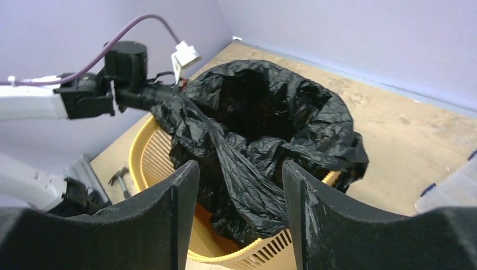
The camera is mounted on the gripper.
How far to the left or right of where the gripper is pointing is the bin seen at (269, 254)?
Right by 2.9 cm.
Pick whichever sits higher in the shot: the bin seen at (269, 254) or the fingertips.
The fingertips.
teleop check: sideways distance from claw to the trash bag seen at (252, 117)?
Right by 1.8 cm.
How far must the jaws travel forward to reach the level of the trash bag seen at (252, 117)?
21.2 cm.
